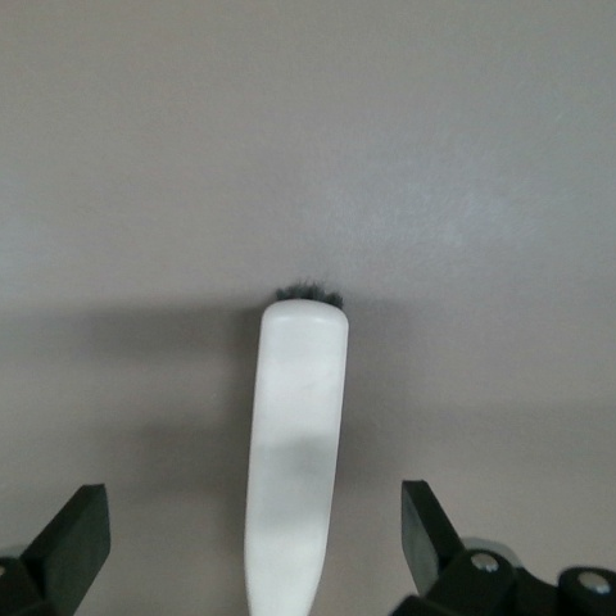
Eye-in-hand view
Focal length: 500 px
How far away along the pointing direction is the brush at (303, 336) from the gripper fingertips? 0.053 metres
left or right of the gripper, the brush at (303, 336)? Right
